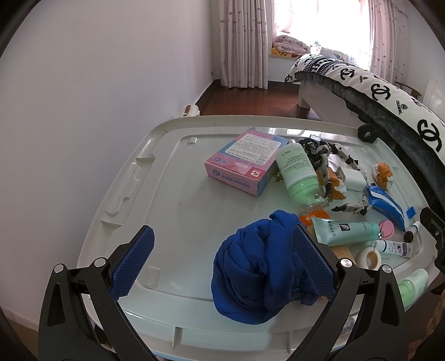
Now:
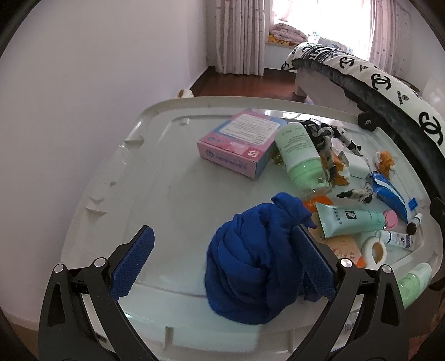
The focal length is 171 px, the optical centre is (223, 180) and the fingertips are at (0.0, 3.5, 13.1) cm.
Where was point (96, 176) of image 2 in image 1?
[110, 191]
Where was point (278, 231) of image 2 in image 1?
[273, 242]
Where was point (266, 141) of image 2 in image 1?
[267, 161]
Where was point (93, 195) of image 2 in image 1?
[108, 209]
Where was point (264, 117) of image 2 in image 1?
[267, 136]
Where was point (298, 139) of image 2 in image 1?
[297, 159]
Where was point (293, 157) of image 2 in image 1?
[291, 175]
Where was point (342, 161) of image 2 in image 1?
[339, 177]
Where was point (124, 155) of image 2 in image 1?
[136, 171]
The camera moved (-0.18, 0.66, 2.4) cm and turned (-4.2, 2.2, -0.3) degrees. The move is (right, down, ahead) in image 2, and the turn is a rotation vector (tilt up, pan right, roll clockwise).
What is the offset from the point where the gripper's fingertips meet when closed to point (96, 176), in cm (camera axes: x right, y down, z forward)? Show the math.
In image 1: (110, 191)
Lens distortion: too large to triangulate
Estimated depth ~ 23.1 cm
Right of the camera ~ -21.5 cm
Down from the camera ~ -0.7 cm
Offset = (right, down, depth) - fingertips = (-21.5, -0.7, 23.1) - (0.0, 3.5, 13.1) = (-21.5, -4.2, 10.0) cm
If I closed now, would that point be between the fingertips? no
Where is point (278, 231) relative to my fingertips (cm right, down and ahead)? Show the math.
In image 1: (273, 242)
Lens distortion: small
Corrected for the turn = (273, 242) rotated by (4.2, -2.2, 0.3) degrees = (265, 228)
Disparity in x = 265 - 278 = -13 px
Pixels from centre = 265 - 223 = 42 px
Depth = (focal length * move right - pixels from centre * move ahead) / disparity = (171 * (-0.18) - 42 * 2.4) / (-13) = (-30.78 - 100.8) / (-13) = -131.58 / (-13) = 10.1 cm
Right of the camera ~ 3.5 cm
Down from the camera ~ 3.2 cm
Offset = (right, down, depth) - fingertips = (3.5, 3.2, 10.1) - (0.0, 3.5, 13.1) = (3.5, -0.3, -3.0) cm
If I closed now, would that point be between the fingertips? maybe
